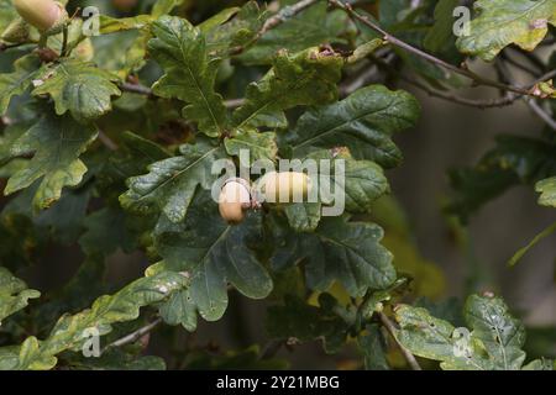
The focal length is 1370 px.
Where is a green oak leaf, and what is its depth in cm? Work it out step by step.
Position in the image: (96, 321)
Edge pixels: (0, 363), (178, 274)
Apparent size = sqrt((178 - 0)^2 + (363 - 274)^2) = 199 px
True size ≈ 9.7 cm
Distance from the camera = focal length * true size / apparent size = 1370 * 9.7 / 199 = 66.8 cm
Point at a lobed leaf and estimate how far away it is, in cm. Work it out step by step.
Position in the image: (357, 125)
Edge pixels: (283, 141), (418, 114)
Apparent size = sqrt((418 - 283)^2 + (141 - 114)^2) = 138 px
True size ≈ 7.2 cm
Distance from the camera = focal length * true size / apparent size = 1370 * 7.2 / 138 = 71.5 cm
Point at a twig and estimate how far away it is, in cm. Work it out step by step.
Position in the image: (134, 336)
Edge pixels: (101, 352), (161, 321)
Apparent size = sqrt((161 - 101)^2 + (352 - 321)^2) = 68 px
True size ≈ 3.5 cm
Distance from the camera = focal length * true size / apparent size = 1370 * 3.5 / 68 = 70.5 cm
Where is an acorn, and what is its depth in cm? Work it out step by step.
Position in the image: (284, 185)
Edge pixels: (261, 188), (310, 183)
Apparent size = sqrt((310 - 261)^2 + (188 - 183)^2) = 49 px
True size ≈ 2.3 cm
Distance from the camera = focal length * true size / apparent size = 1370 * 2.3 / 49 = 64.3 cm
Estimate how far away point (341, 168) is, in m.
0.678
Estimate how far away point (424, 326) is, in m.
0.684
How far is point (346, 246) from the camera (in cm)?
71.6
